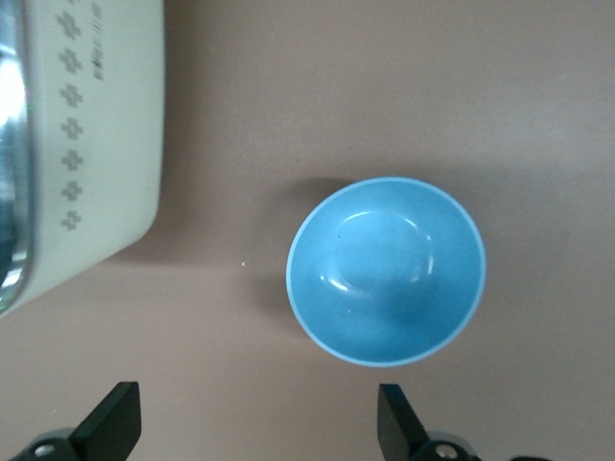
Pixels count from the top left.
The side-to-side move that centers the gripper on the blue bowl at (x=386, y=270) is 9 cm to the right.
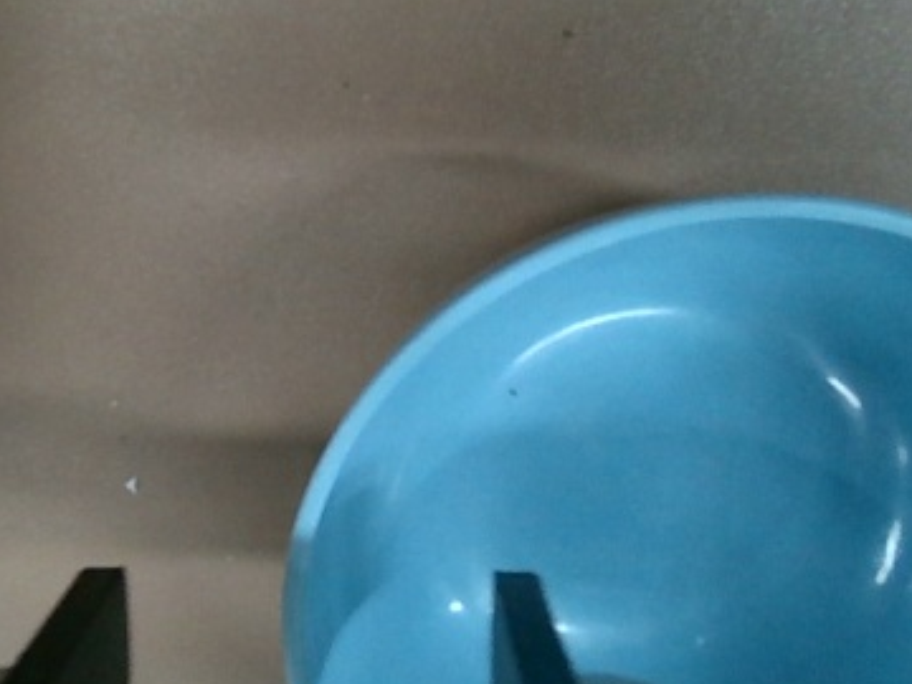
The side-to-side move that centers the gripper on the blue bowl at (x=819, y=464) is 10 cm to the right.
